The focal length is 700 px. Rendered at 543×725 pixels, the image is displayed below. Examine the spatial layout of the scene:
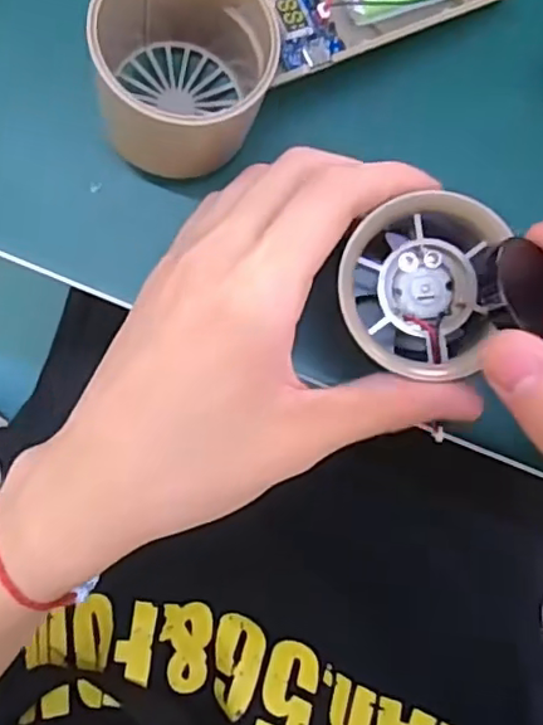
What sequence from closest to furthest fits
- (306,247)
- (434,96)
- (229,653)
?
(306,247) < (434,96) < (229,653)

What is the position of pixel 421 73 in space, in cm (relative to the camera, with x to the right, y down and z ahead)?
(5.7, -11.0, 25.9)

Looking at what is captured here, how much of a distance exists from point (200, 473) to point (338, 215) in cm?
8.7

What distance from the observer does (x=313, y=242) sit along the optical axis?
0.660 ft

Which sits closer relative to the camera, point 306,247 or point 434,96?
point 306,247

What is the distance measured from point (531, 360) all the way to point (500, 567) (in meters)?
0.246

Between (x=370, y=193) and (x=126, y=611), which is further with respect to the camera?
(x=126, y=611)

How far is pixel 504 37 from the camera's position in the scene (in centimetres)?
26.1

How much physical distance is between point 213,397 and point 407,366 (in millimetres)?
61

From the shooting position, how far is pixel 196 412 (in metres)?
0.202

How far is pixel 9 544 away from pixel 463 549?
0.822ft

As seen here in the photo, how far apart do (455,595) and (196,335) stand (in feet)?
0.822

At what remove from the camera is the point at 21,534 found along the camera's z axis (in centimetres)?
21.7

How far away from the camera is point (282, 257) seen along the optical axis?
0.650 feet

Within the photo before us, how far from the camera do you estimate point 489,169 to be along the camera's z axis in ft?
0.884

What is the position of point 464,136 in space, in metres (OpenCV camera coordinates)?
(0.075, -0.088, 0.267)

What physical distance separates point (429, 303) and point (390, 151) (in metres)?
0.073

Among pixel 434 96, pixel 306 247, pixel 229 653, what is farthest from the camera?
pixel 229 653

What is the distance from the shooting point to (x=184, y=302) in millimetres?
207

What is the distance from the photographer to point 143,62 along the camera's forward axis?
253 mm

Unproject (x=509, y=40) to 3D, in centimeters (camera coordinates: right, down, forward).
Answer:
(9.1, -12.4, 26.1)

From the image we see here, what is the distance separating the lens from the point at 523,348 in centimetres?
18.3

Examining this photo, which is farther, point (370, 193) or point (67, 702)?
point (67, 702)
